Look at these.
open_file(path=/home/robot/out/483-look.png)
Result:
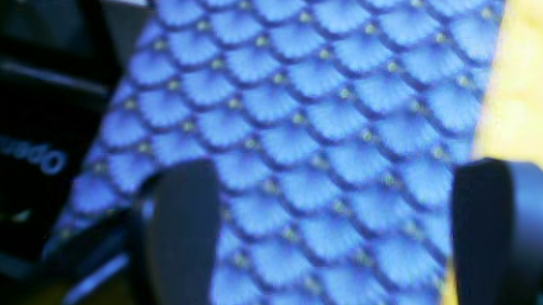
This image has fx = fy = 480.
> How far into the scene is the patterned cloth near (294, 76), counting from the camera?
11.0 in
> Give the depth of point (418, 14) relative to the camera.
10.6 in
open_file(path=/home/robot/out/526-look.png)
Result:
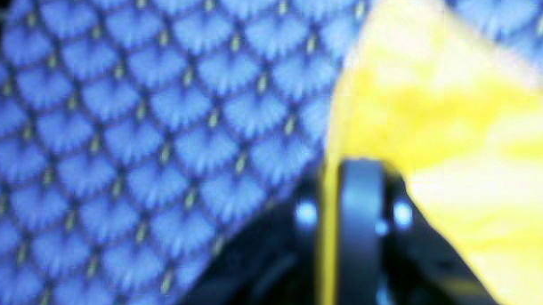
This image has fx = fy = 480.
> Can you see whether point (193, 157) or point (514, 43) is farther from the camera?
point (193, 157)
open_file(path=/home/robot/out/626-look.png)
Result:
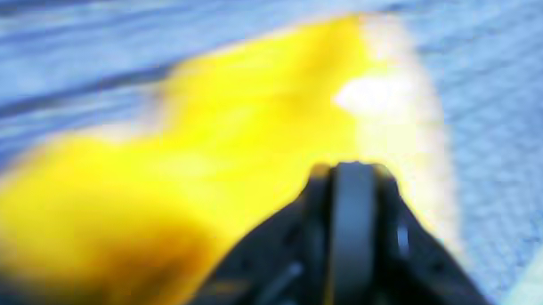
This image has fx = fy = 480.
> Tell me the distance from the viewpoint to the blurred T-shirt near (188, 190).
8.1 in
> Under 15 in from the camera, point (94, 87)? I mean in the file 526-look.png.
yes
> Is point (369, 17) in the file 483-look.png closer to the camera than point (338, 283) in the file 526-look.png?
no
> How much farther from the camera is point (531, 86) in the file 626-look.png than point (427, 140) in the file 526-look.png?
7.0 in
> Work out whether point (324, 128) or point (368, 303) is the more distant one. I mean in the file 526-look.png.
point (324, 128)
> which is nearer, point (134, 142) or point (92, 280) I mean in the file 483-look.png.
point (92, 280)
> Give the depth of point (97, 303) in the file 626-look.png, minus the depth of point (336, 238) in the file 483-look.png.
-1.4 in
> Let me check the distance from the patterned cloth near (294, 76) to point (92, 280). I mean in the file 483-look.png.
8.4 in
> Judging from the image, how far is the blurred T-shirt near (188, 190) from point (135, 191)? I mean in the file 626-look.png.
0.9 in
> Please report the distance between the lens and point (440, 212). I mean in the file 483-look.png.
8.7 in
